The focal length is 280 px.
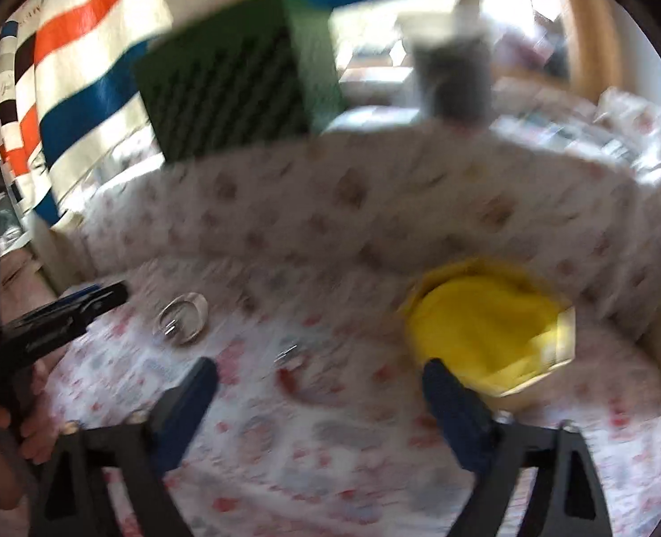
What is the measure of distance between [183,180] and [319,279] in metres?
0.19

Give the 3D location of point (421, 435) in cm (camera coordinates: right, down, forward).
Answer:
(5.7, 10.1, 13.9)

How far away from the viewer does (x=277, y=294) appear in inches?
10.45

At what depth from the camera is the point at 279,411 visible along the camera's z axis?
167mm

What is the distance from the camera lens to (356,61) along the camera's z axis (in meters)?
0.28

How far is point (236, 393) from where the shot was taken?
0.18m

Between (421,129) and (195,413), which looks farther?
(421,129)

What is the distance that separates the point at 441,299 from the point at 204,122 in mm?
246

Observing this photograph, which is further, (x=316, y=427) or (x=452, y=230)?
(x=452, y=230)

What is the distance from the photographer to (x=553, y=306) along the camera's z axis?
0.15m

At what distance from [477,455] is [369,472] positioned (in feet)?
0.31

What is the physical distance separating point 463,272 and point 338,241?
124 mm

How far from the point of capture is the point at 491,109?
171 mm

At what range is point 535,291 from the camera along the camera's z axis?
169 mm

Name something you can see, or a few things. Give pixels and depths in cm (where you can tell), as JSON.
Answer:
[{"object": "red charm", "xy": [293, 383], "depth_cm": 18.5}, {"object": "gold box", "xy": [563, 340]}]

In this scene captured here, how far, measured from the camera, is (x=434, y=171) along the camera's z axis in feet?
0.65

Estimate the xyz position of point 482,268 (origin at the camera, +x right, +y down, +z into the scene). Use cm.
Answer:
(12.7, -0.2, 20.3)

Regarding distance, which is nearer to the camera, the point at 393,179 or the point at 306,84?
the point at 306,84
